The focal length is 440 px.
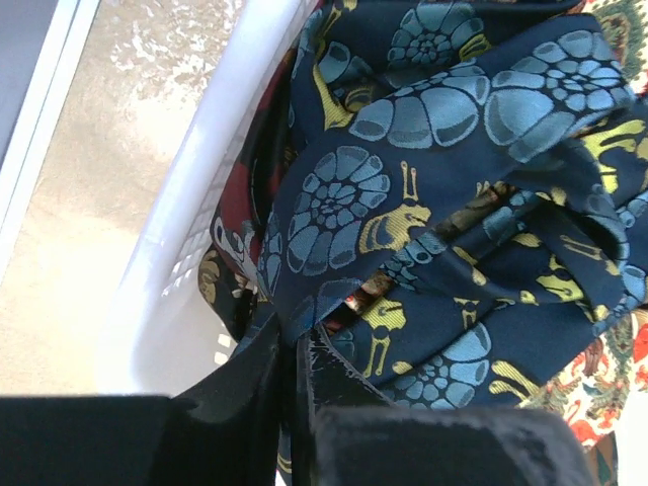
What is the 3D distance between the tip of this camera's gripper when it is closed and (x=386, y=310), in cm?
3.5

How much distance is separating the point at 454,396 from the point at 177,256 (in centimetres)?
11.2

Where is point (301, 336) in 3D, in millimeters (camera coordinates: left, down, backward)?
(6, 25, -118)

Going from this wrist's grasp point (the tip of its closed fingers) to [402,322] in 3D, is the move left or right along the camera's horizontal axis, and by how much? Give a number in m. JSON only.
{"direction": "right", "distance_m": 0.038}

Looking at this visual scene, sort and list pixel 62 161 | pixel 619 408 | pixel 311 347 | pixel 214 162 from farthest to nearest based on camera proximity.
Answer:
pixel 62 161, pixel 619 408, pixel 214 162, pixel 311 347

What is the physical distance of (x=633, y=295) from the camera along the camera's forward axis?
6.33 inches

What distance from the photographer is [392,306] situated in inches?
6.36

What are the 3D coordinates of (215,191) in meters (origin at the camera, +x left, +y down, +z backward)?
(0.040, -0.019, -0.160)

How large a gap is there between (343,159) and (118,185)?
6.40 inches

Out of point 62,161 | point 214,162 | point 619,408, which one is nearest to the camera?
point 214,162

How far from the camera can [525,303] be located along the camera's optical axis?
0.15 meters

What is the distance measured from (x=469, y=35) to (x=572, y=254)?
87 mm

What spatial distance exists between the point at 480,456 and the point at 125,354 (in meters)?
0.15

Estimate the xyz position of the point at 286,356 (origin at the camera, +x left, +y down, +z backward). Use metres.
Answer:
(0.010, 0.028, -0.108)

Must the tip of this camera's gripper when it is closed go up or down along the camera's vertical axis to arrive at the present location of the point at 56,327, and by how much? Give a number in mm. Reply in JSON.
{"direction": "down", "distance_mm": 24}

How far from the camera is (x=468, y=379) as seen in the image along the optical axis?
0.515 feet

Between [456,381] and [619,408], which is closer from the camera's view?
[456,381]

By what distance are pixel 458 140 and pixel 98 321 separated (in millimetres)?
233

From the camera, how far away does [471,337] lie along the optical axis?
15.8 centimetres

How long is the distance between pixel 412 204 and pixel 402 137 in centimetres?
2.2

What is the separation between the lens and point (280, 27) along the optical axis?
0.15 m

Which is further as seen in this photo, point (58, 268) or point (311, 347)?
point (58, 268)

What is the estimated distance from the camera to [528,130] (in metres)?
0.12

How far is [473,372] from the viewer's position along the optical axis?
15.7 centimetres

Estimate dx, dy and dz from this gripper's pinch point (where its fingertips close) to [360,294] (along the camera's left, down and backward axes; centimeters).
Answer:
(-2.3, -0.7, -1.8)

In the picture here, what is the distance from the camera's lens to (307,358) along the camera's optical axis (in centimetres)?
10.0

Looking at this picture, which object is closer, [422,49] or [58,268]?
[422,49]
